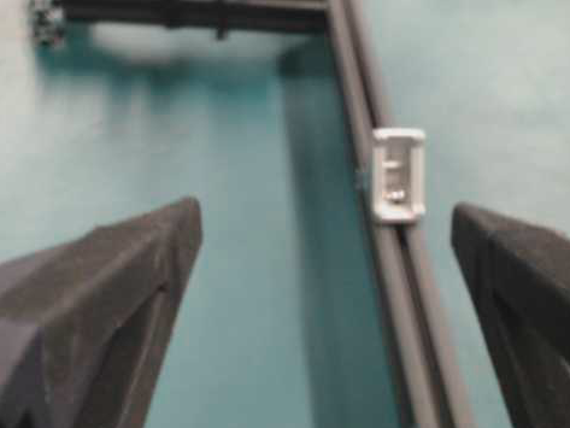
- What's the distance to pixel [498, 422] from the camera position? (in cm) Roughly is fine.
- roughly 29 cm
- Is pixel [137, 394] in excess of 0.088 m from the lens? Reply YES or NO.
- YES
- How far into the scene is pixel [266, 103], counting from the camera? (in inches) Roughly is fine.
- roughly 17 in
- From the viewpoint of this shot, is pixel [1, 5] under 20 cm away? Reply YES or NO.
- NO
